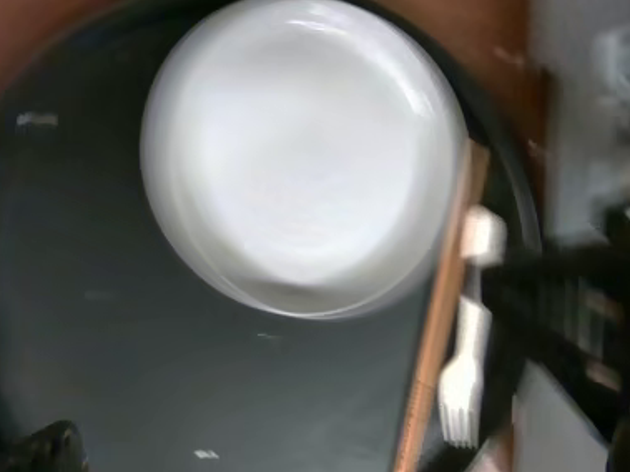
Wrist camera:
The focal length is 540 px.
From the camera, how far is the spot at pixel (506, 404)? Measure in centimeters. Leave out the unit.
36.5

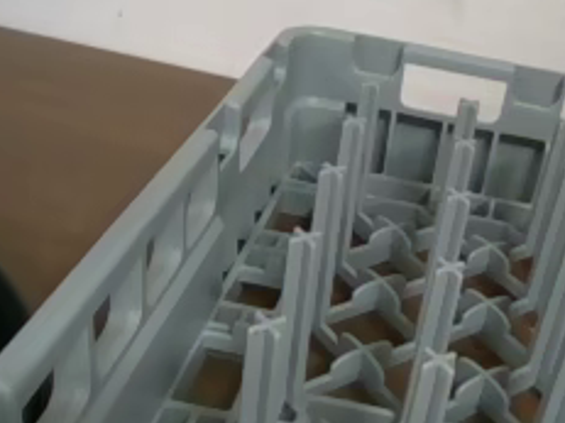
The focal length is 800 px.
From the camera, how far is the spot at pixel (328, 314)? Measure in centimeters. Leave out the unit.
37.5

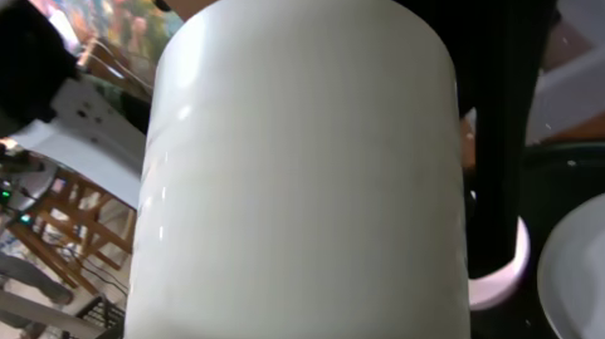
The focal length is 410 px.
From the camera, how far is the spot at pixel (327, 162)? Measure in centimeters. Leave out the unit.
6.1

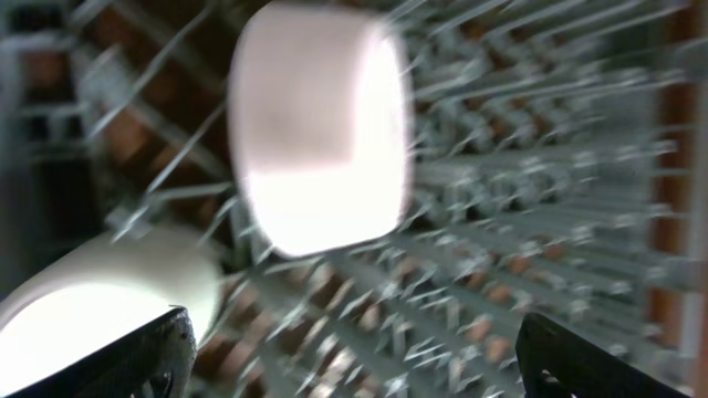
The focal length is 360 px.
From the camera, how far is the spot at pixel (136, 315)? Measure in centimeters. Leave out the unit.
11.6

